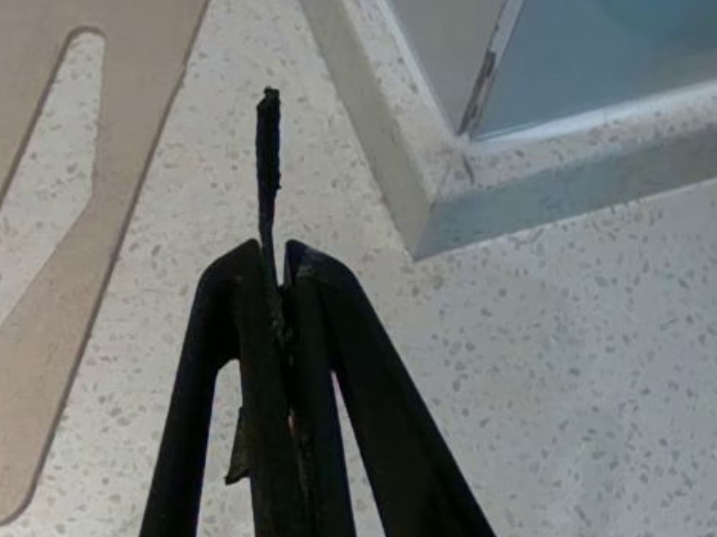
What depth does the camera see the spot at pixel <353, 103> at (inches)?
14.2 inches

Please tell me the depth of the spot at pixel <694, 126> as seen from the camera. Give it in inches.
13.6 inches

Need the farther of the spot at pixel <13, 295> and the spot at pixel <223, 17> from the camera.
the spot at pixel <223, 17>

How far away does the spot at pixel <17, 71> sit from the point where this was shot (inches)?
14.5 inches

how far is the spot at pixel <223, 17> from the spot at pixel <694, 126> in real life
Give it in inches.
6.9 inches

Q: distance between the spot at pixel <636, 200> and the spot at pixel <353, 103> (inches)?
4.2 inches

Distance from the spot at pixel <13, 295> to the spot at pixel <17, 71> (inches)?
3.8 inches

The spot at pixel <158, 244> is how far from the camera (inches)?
13.4 inches

